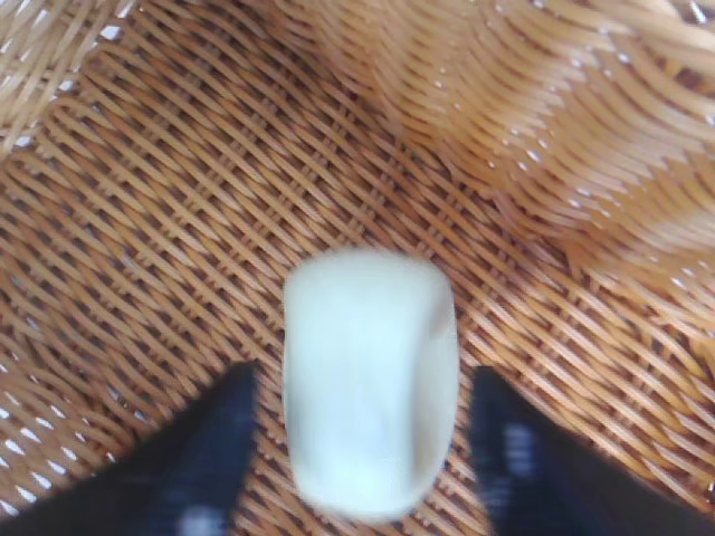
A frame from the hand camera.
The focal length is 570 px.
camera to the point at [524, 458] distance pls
About 8.6 centimeters.
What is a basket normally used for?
It is used for holding or carrying things.
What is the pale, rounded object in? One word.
Basket
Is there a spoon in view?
No, there isn't.
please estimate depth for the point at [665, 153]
Its depth is about 10.9 centimeters.
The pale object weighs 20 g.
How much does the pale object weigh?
20 g
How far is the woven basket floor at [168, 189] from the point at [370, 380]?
Estimated: 8.8 centimeters.
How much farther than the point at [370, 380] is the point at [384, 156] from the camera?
About 4.9 centimeters further away.
